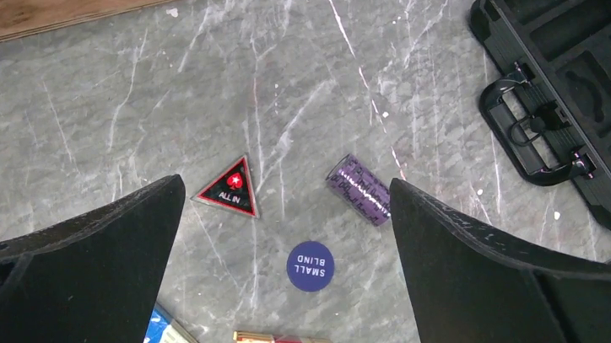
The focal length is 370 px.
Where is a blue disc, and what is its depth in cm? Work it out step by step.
Pixel: (311, 265)
Endpoints: (310, 241), (310, 292)
Apparent span = 292 - 241 = 51 px
Real span ≈ 4.8 cm
Depth = focal length × real span / apparent span = 370 × 4.8 / 51 = 34.8 cm
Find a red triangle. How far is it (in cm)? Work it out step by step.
Pixel: (227, 193)
Endpoints: (191, 198), (252, 186)
Apparent span = √((252 - 191)² + (198 - 186)²) = 62 px
Real span ≈ 5.8 cm
Depth = focal length × real span / apparent span = 370 × 5.8 / 62 = 34.6 cm
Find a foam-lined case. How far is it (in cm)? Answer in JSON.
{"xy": [562, 24], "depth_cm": 45.5}
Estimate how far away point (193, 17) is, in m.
0.394
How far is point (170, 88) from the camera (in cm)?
37.1
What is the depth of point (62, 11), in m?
0.355
